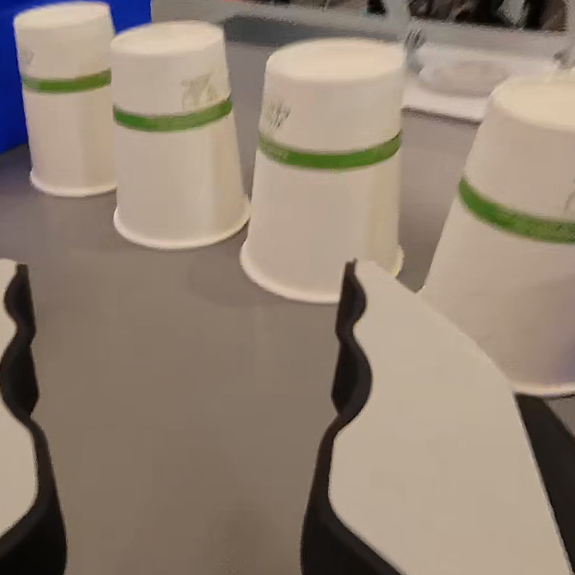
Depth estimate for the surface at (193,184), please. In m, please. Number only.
0.342
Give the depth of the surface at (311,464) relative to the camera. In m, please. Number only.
0.237
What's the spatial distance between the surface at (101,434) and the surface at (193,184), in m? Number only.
0.159
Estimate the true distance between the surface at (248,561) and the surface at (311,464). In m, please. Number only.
0.047
